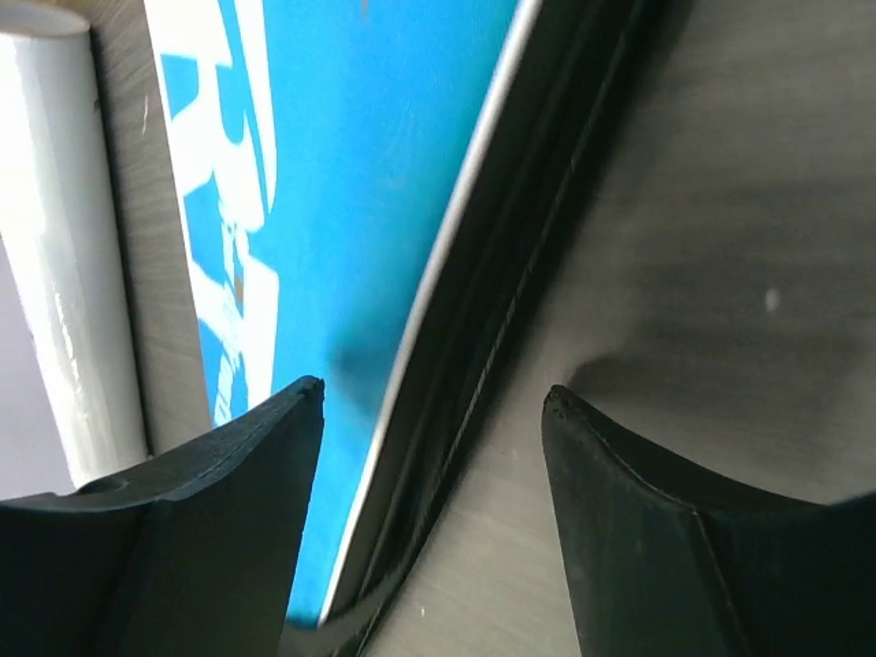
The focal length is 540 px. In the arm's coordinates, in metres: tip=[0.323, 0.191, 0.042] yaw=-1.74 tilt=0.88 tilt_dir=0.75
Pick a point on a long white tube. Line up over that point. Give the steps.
Long white tube: at (56, 197)
Going straight down, the gripper lands at: (430, 392)
Offset right in the image ≈ -0.293 m
Offset up in the image ≈ 0.025 m
Image right, in the arm's axes = (cos(yaw), sin(yaw)) = (cos(-1.74), sin(-1.74)) = (-0.168, -0.986)
Image up, in the arm's axes = (-sin(yaw), cos(yaw)) = (0.986, -0.168)
Move = offset right * image right + offset up * image up = -0.293 * (-0.168, -0.986) + 0.025 * (0.986, -0.168) = (0.074, 0.285) m
Target = tip + move = (0.323, 0.191) + (0.074, 0.285) = (0.397, 0.476) m
Distance to move = sqrt(0.074^2 + 0.285^2) = 0.294 m
Already lined up (within 0.02 m)? 0.294 >= 0.02, so no
